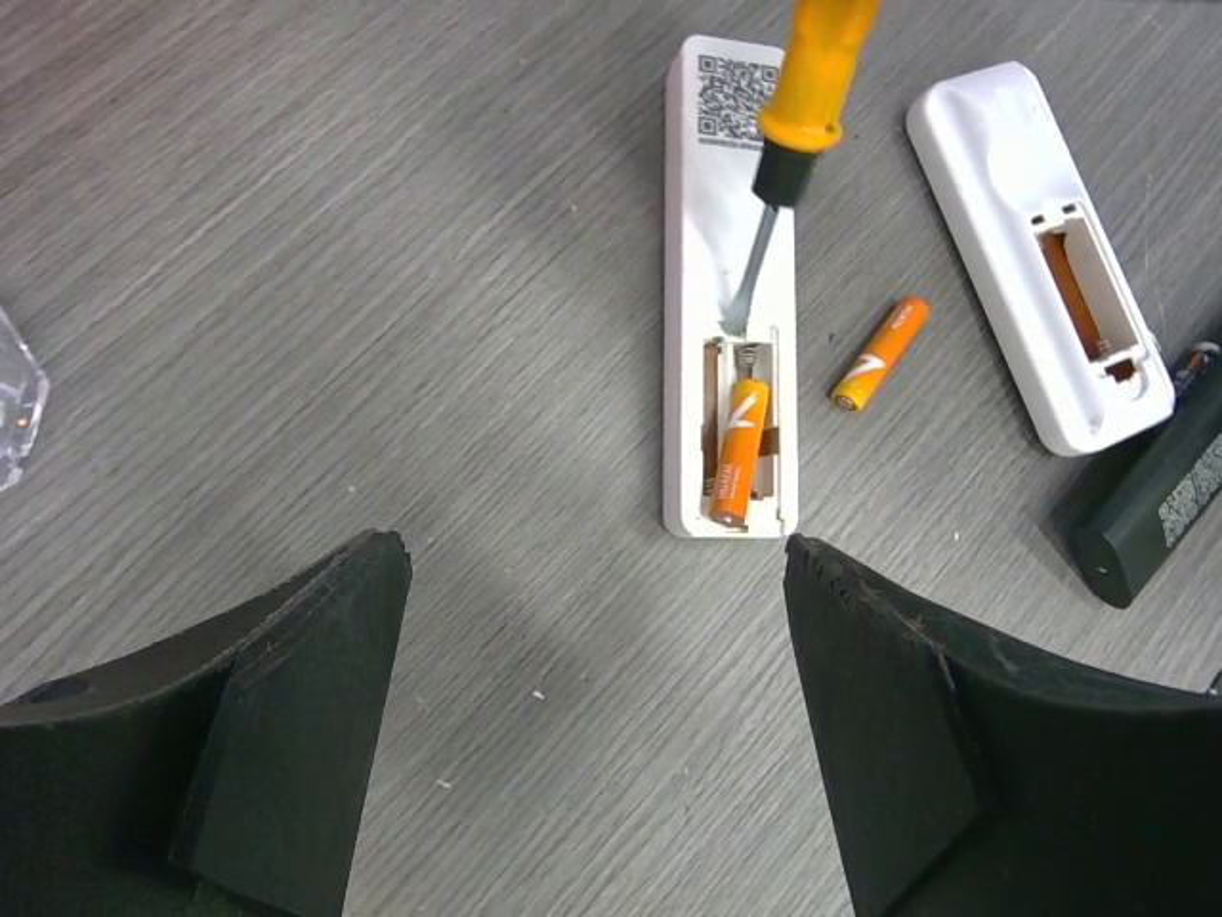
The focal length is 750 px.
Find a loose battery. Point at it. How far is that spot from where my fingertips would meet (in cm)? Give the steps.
Where the fingertips would meet: at (595, 554), depth ≈ 14.9 cm
Loose battery: at (881, 354), depth ≈ 23.5 cm
Ahead = object depth − fingertip depth = 23.5 − 14.9 = 8.6 cm
Right of the fingertips ≈ 8.8 cm
Down from the fingertips ≈ -5.2 cm
Total distance = √(ahead² + right² + down²) = √(8.6² + 8.8² + (-5.2)²) = 13.4 cm
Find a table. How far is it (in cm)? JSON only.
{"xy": [287, 287], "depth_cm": 20.9}
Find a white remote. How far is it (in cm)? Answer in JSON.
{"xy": [703, 230], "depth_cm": 21.4}
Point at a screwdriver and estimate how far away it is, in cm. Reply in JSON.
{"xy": [816, 86], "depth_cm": 15.3}
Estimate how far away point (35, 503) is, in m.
0.19
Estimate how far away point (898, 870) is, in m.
0.09
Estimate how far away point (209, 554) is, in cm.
19.8
